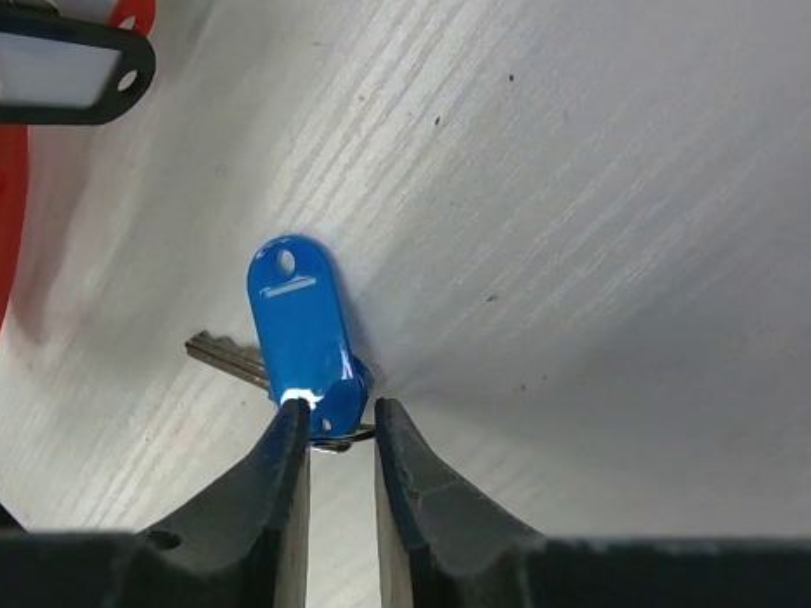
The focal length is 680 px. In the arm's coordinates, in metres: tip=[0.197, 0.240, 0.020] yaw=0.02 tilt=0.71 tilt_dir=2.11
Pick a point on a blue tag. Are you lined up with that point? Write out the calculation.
Blue tag: pixel (312, 366)
Spot straight below the gripper: (351, 405)
Error right in the picture ≈ -0.009 m
Error up in the picture ≈ 0.008 m
Picture right, in the arm's axes = (cos(yaw), sin(yaw)) = (cos(0.02), sin(0.02)) = (1.000, 0.020)
Picture up, in the arm's axes = (-sin(yaw), cos(yaw)) = (-0.020, 1.000)
Move = error right × picture right + error up × picture up = -0.009 × (1.000, 0.020) + 0.008 × (-0.020, 1.000) = (-0.009, 0.008) m
Target = tip + move = (0.197, 0.240) + (-0.009, 0.008) = (0.188, 0.248) m
Length of the move = √((-0.009)² + 0.008²) = 0.012 m
Lined up (within 0.02 m)? 0.012 < 0.02, so yes
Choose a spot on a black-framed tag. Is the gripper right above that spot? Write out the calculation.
Black-framed tag: pixel (19, 64)
Spot straight below the gripper: (351, 405)
Error right in the picture ≈ -0.047 m
Error up in the picture ≈ 0.071 m
Picture right, in the arm's axes = (cos(yaw), sin(yaw)) = (cos(0.02), sin(0.02)) = (1.000, 0.020)
Picture up, in the arm's axes = (-sin(yaw), cos(yaw)) = (-0.020, 1.000)
Move = error right × picture right + error up × picture up = -0.047 × (1.000, 0.020) + 0.071 × (-0.020, 1.000) = (-0.048, 0.070) m
Target = tip + move = (0.197, 0.240) + (-0.048, 0.070) = (0.149, 0.310) m
Length of the move = √((-0.048)² + 0.070²) = 0.085 m
Lined up (within 0.02 m)? 0.085 ≥ 0.02, so no
